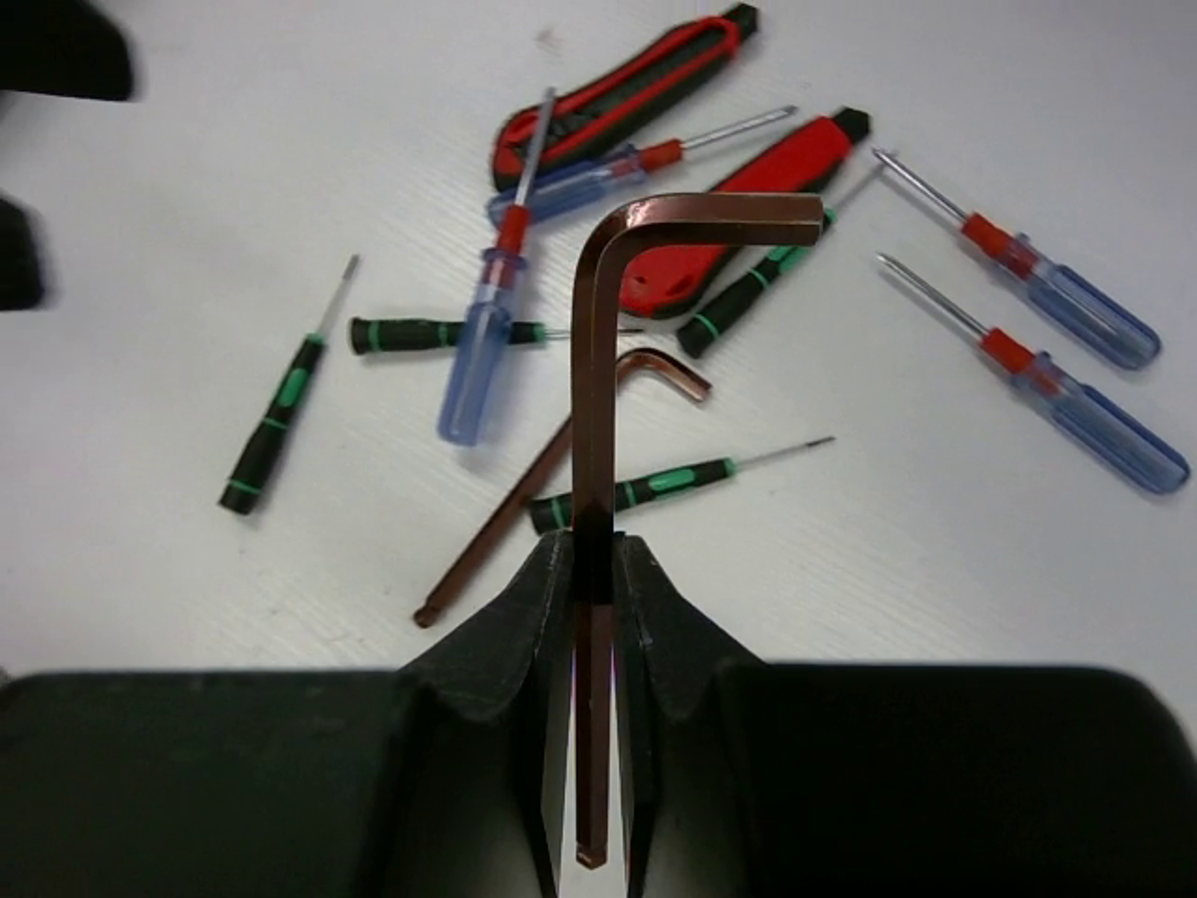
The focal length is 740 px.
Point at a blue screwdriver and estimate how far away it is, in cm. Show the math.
Pixel: (1074, 406)
Edges: (882, 263), (1179, 485)
Size in pixels = sqrt((1179 - 882)**2 + (485 - 263)**2) = 371 px
True size ~ 15.9 cm
Distance from the camera = focal length * true size / size in pixels = 740 * 15.9 / 371 = 31.7 cm
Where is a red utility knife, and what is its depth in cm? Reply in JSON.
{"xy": [666, 279], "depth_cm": 34.7}
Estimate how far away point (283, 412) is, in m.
0.37
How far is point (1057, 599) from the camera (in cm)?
32.2
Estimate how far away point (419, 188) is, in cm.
39.1
